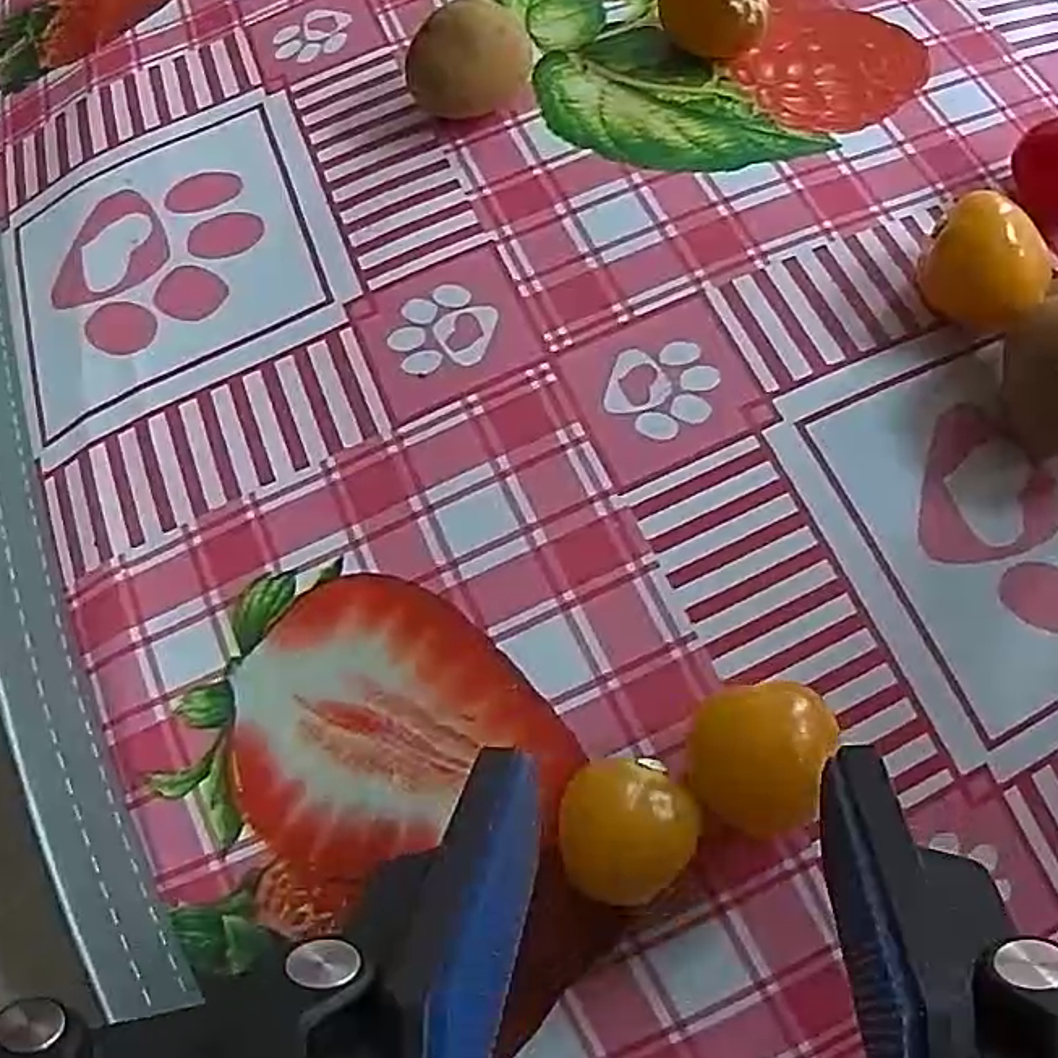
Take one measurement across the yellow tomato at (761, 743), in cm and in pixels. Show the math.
True span ≈ 2.1 cm
Opposite edges: (735, 828), (781, 681)
Apparent span = √((781 − 735)² + (828 − 681)²) = 154 px
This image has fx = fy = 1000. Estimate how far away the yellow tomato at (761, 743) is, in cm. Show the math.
Depth = focal length × true span / apparent span = 1000 × 2.1 / 154 = 13.6 cm
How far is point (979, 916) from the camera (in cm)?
8.4
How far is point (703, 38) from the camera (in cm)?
18.7
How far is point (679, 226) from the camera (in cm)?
18.0
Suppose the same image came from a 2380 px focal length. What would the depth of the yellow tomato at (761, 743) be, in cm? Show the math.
Depth = focal length × true span / apparent span = 2380 × 2.1 / 154 = 32.5 cm
